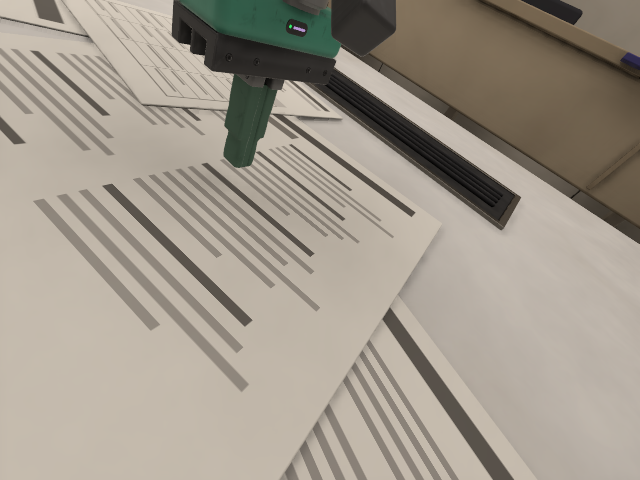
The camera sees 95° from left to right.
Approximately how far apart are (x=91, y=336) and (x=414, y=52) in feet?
4.977

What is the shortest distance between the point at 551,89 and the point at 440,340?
4.048 feet

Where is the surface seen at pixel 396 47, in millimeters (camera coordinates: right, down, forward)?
(344, -866, 1314)

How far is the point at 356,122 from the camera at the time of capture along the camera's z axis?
1.989 feet

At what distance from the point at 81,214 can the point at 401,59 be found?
1470 millimetres

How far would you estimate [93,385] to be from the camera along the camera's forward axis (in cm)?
14.0

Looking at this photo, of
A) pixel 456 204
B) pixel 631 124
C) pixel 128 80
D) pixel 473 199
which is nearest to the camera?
pixel 128 80

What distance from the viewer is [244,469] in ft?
0.462

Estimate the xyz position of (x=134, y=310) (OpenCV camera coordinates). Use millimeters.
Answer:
(-109, 41, 172)

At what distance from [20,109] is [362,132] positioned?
1.584 feet

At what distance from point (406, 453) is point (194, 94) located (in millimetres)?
447

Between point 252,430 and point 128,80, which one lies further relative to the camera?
point 128,80

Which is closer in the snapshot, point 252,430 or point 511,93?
point 252,430

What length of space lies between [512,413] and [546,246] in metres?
0.418

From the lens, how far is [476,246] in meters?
0.425

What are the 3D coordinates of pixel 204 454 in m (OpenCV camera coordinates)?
(-0.055, 0.102, 0.139)

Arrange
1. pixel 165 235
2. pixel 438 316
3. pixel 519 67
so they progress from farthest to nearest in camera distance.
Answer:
1. pixel 519 67
2. pixel 438 316
3. pixel 165 235

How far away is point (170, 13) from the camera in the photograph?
2.045 ft

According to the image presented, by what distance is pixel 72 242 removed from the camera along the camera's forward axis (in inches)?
7.31

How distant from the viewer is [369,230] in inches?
13.12

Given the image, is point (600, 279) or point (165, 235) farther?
point (600, 279)

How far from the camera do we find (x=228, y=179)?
29.6 centimetres

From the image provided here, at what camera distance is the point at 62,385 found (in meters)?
0.136
